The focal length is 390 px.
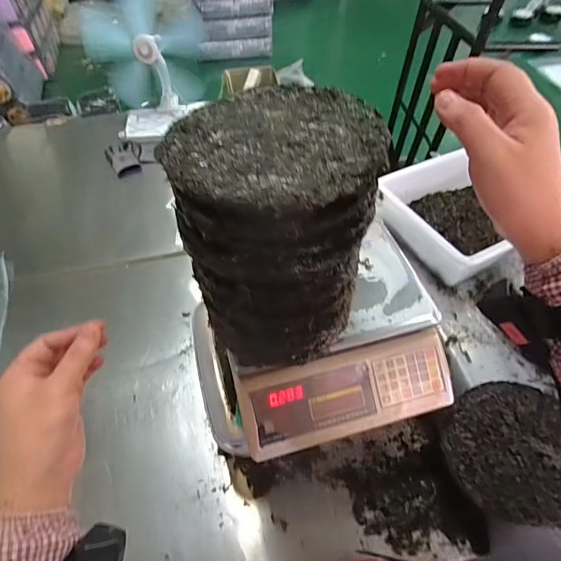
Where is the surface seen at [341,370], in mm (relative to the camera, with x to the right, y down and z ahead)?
(91, 135, 578)

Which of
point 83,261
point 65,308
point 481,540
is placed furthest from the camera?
point 83,261

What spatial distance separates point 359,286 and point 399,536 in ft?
1.396

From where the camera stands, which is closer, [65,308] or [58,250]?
[65,308]

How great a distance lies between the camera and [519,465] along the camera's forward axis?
1.897 feet

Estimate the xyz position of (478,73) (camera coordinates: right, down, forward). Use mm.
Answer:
(143, -150, 280)

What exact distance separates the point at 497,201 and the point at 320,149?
15.2 cm

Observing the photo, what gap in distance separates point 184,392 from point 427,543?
511mm

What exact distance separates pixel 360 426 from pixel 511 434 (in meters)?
0.238

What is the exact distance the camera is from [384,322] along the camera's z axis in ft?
1.902

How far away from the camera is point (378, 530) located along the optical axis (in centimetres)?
65.5

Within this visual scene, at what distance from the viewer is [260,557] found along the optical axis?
63.7 centimetres

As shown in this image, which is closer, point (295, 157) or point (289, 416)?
point (295, 157)

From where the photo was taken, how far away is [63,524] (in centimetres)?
29.5

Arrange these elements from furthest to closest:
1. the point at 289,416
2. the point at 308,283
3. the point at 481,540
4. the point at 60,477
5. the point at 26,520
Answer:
1. the point at 481,540
2. the point at 289,416
3. the point at 308,283
4. the point at 60,477
5. the point at 26,520

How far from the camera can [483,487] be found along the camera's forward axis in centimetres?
57.7

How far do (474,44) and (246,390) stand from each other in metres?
1.228

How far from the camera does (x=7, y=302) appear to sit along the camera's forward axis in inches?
37.42

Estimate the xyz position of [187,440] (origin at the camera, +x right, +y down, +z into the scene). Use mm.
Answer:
(-180, 307, 746)

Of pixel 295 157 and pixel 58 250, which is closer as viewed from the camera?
pixel 295 157

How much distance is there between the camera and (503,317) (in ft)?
1.066

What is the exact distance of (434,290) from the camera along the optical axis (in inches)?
30.15

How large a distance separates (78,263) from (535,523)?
1.108 metres
